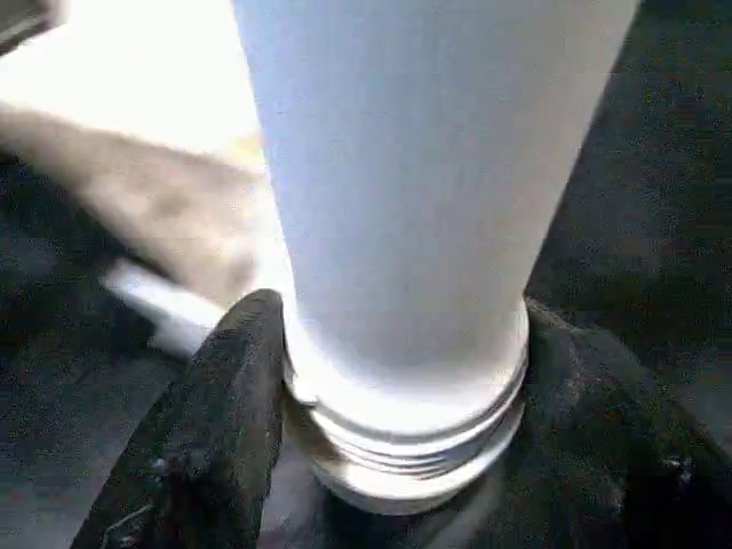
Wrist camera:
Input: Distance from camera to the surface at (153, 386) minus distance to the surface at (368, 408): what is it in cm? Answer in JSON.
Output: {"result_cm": 5.7}
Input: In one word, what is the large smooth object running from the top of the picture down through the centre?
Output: Tube
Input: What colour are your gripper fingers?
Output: Black or very dark
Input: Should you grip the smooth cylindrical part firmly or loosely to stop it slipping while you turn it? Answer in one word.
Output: Firmly
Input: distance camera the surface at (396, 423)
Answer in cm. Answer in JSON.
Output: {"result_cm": 8.4}
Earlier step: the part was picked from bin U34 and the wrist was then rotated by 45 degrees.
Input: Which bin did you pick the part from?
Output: The part was picked from bin U34.
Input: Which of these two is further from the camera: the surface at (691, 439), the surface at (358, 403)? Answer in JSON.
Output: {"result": "surface at (358, 403)"}
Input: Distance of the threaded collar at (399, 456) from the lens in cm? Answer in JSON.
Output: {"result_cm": 8.8}
